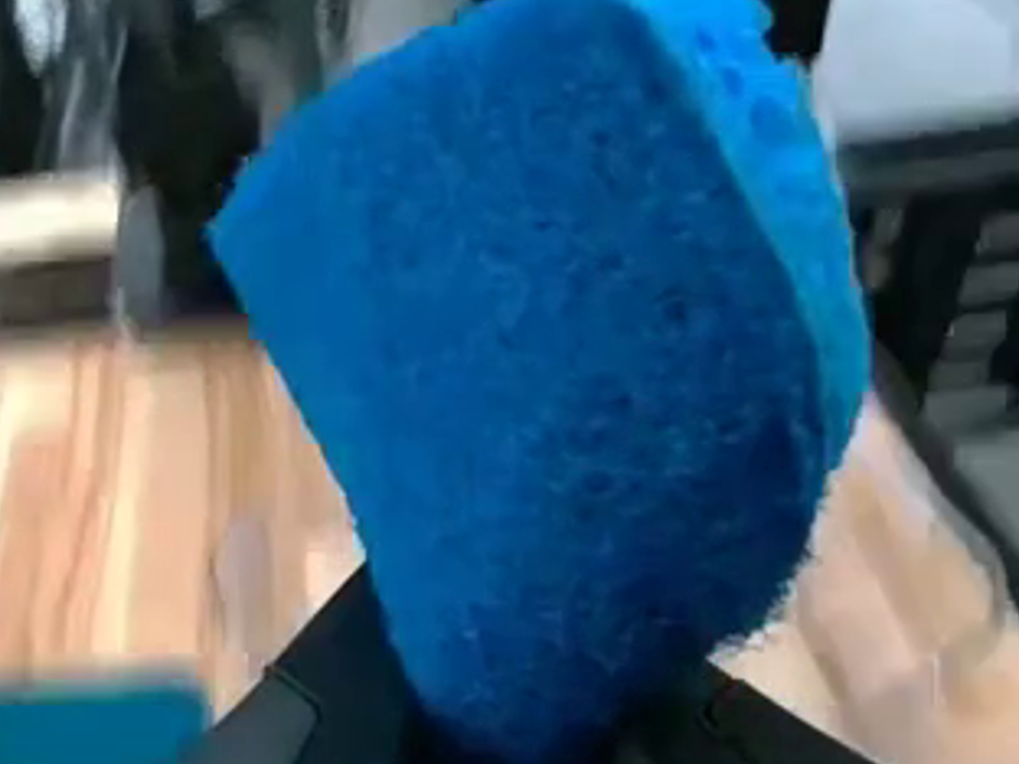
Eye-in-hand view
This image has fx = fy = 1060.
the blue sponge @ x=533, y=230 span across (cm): 4.0
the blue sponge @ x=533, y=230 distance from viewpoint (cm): 6.9
